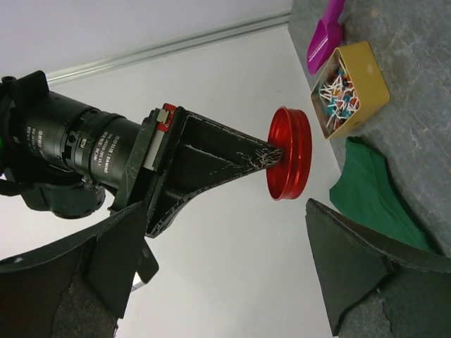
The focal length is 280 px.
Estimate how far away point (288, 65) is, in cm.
78.6
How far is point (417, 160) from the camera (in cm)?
40.9
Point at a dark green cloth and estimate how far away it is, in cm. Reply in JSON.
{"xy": [370, 193], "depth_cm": 53.0}
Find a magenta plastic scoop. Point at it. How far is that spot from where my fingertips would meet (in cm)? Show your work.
Where the fingertips would meet: pixel (226, 204), depth ≈ 14.9 cm
Magenta plastic scoop: pixel (325, 35), depth ≈ 51.0 cm
Forward = object depth - fingertip depth = 51.0 - 14.9 = 36.1 cm
Right of the fingertips ≈ 18.1 cm
Down from the fingertips ≈ -26.9 cm
Straight-line distance = √(forward² + right² + down²) = √(36.1² + 18.1² + (-26.9)²) = 48.5 cm
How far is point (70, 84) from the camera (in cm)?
81.0
